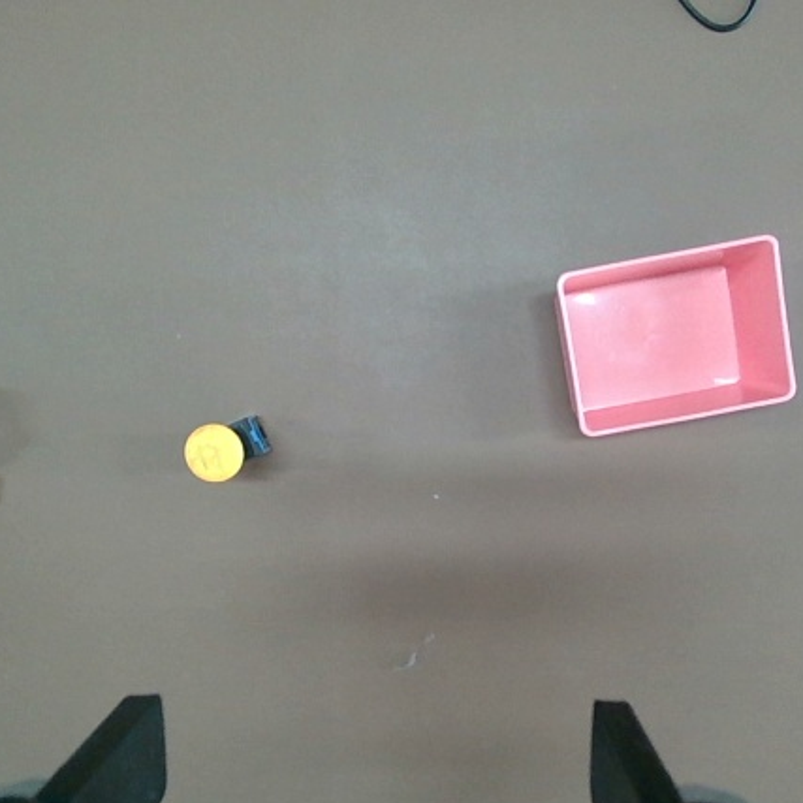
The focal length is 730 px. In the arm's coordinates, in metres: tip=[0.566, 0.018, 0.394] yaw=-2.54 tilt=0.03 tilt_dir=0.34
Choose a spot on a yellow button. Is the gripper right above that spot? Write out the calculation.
Yellow button: at (213, 446)
Where the gripper would land: (429, 475)
Offset right in the image ≈ -0.140 m
Offset up in the image ≈ 0.032 m
Image right, in the arm's axes = (cos(yaw), sin(yaw)) = (cos(-2.54), sin(-2.54)) = (-0.824, -0.566)
Image up, in the arm's axes = (-sin(yaw), cos(yaw)) = (0.566, -0.824)
Move = offset right × image right + offset up × image up = -0.140 × (-0.824, -0.566) + 0.032 × (0.566, -0.824) = (0.133, 0.053) m
Goal = tip + move = (0.566, 0.018) + (0.133, 0.053) = (0.699, 0.071) m
Distance to move = √(0.133² + 0.053²) = 0.143 m
Lined up (within 0.02 m)? 0.143 ≥ 0.02, so no
